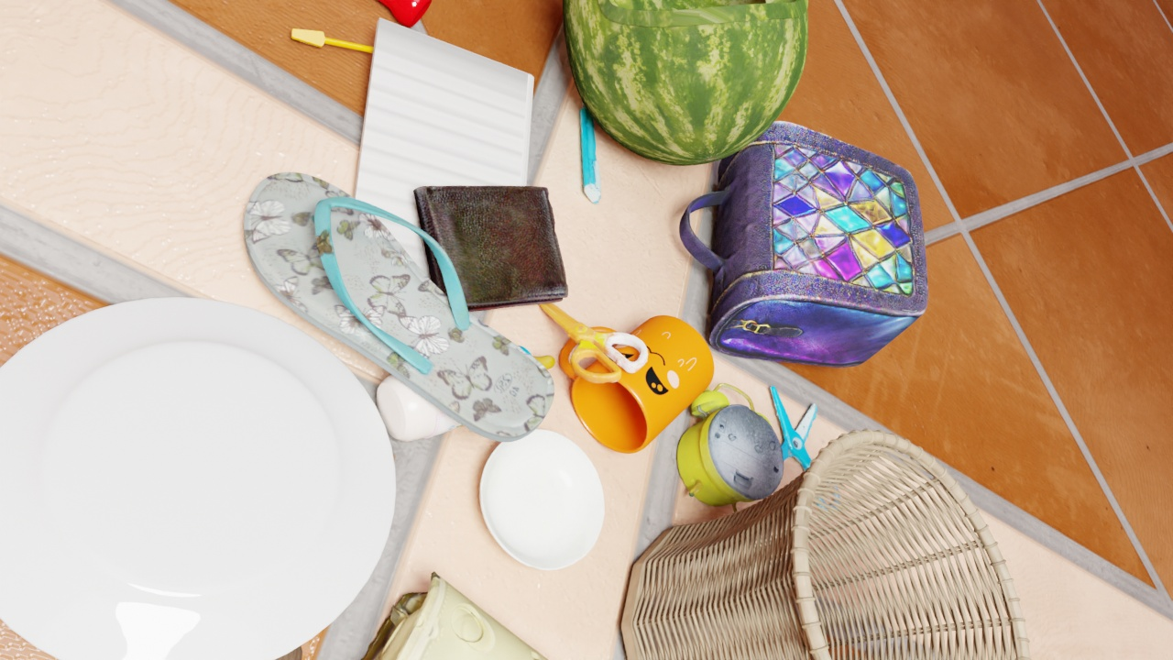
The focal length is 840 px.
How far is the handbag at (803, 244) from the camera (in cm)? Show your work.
Edges: (683, 244), (925, 244)
Actual size parallel to the image plane ≈ 23.4 cm
Size in pixels = 925 − 683 = 242 px
Distance from the camera = focal length × actual size ÷ size in pixels = 840 × 23.4 ÷ 242 = 81.2 cm
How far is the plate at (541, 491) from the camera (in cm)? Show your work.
Edges: (543, 429), (543, 570)
Actual size parallel to the image plane ≈ 10.5 cm
Size in pixels = 570 − 429 = 141 px
Distance from the camera = focal length × actual size ÷ size in pixels = 840 × 10.5 ÷ 141 = 62.6 cm
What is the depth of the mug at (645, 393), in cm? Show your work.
Edges: (571, 403), (713, 358)
Actual size parallel to the image plane ≈ 12.4 cm
Size in pixels = √((713 − 571)² + (403 − 358)²) = 149 px
Distance from the camera = focal length × actual size ÷ size in pixels = 840 × 12.4 ÷ 149 = 69.9 cm
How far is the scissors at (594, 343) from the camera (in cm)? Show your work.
Edges: (541, 310), (649, 351)
Actual size parallel to the image plane ≈ 9.2 cm
Size in pixels = √((649 − 541)² + (351 − 310)²) = 116 px
Distance from the camera = focal length × actual size ÷ size in pixels = 840 × 9.2 ÷ 116 = 66.6 cm
